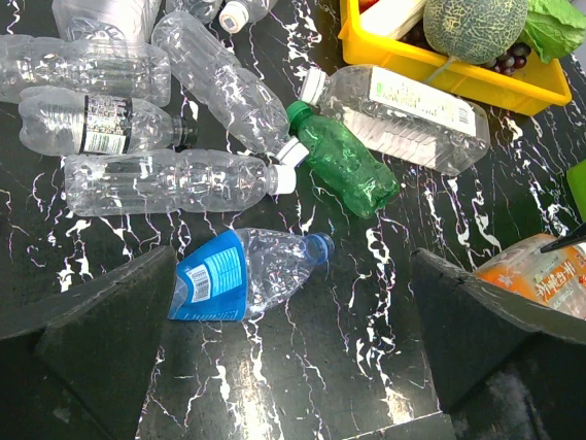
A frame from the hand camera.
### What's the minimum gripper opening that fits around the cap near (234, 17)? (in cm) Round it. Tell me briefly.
About 4 cm, judging by the image.

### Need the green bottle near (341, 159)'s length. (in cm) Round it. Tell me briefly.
About 16 cm, I think.

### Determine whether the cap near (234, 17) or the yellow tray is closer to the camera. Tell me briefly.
The cap, by the look of it.

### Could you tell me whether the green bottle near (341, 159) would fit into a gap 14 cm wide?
Yes.

